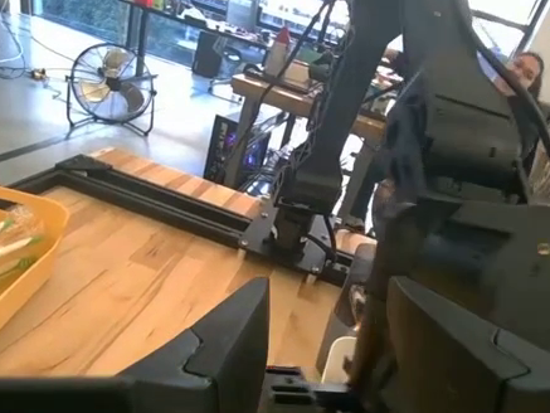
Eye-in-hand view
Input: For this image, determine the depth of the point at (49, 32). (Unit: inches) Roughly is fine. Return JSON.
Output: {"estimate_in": 177}
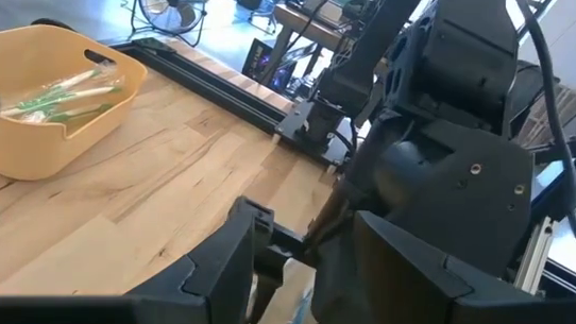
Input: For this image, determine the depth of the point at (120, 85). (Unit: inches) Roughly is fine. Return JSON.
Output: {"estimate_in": 17}
